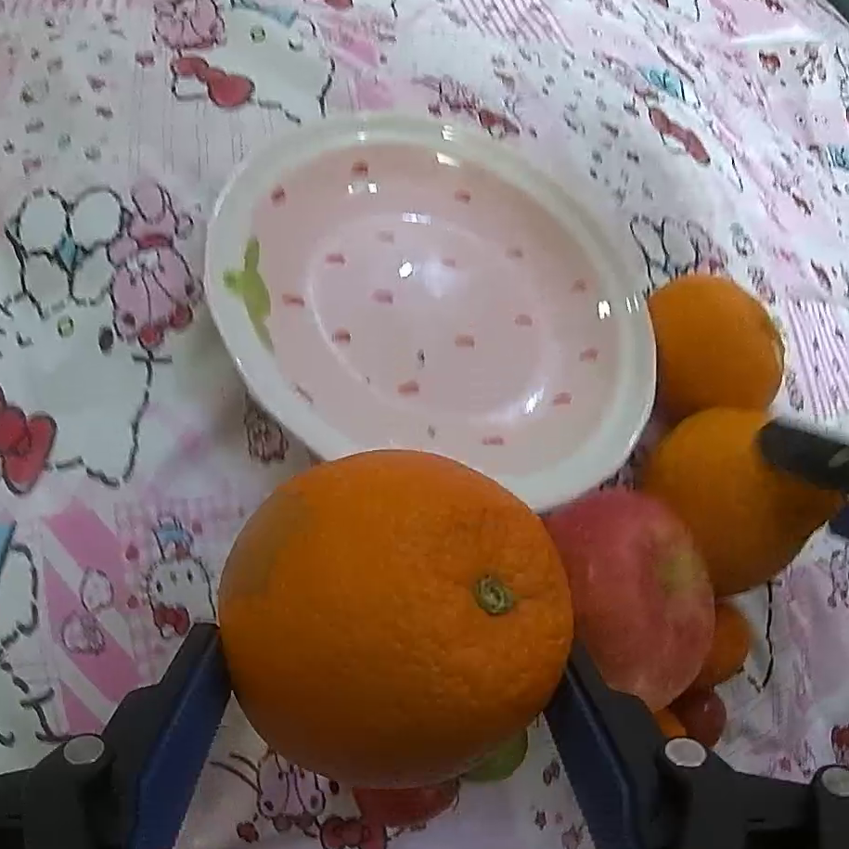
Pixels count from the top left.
**Question:** Should the apple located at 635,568 go left or right if it is to be horizontally centred in this photo?
**Answer:** left

**Question:** Does the smooth round orange located at 392,598 measure more than 45 mm in width? True or false?
**Answer:** true

**Question:** Given that the smooth round orange located at 392,598 won't move, must the apple go left or right to reach it?
**Answer:** left

**Question:** For the plate located at 403,288, the stationary target, which direction must the apple be moved horizontally in the image?
**Answer:** left

**Question:** For the plate located at 403,288 to reach the apple, which vertical direction in the image does it need to move?
**Answer:** down

**Question:** Considering only the image's vertical axis, to reach the plate located at 403,288, which way does the smooth round orange located at 392,598 need to move?
**Answer:** up

**Question:** Is the plate located at 403,288 at a smaller or larger distance from the camera than the smooth round orange located at 392,598? Say closer or farther.
**Answer:** farther

**Question:** Looking at the apple, would the plate located at 403,288 have to come closer to the camera or go farther from it to end up there?
**Answer:** closer

